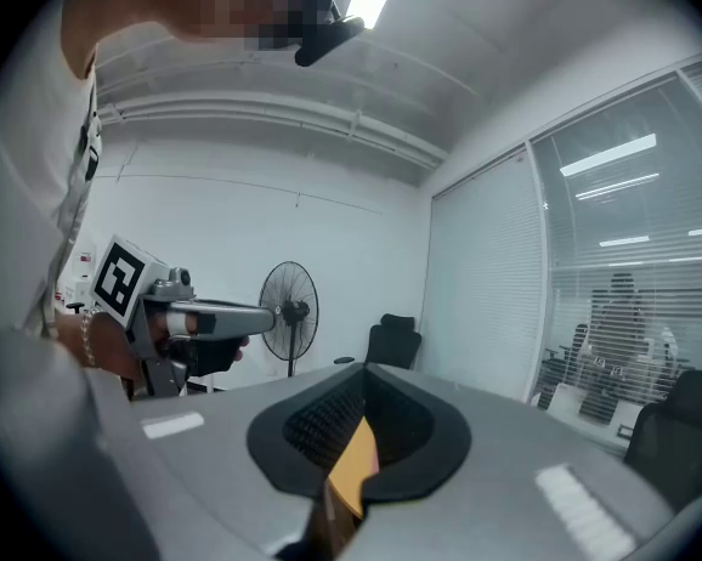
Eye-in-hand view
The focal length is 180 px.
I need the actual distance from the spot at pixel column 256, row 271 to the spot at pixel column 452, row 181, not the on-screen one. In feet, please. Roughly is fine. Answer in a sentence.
Taking depth into account, the spot at pixel column 256, row 271 and the spot at pixel column 452, row 181 are 7 feet apart.
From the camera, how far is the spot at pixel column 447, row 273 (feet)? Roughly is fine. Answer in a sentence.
The image puts the spot at pixel column 447, row 273 at a depth of 5 feet.
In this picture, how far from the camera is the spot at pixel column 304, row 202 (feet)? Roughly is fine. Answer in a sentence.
From the lens, the spot at pixel column 304, row 202 is about 6 feet away.
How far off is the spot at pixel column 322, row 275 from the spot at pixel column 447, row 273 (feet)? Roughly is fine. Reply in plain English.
Straight-line distance, the spot at pixel column 447, row 273 to the spot at pixel column 322, row 275: 4 feet.
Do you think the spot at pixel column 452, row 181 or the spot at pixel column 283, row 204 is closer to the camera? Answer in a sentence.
Between the spot at pixel column 452, row 181 and the spot at pixel column 283, row 204, the one more in the foreground is the spot at pixel column 452, row 181.
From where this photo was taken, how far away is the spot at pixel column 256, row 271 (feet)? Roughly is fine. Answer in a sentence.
Along the camera's viewing axis, the spot at pixel column 256, row 271 is 5 feet out.
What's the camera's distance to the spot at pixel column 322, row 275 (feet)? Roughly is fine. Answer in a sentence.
From where the picture was taken, the spot at pixel column 322, row 275 is about 6 feet away.
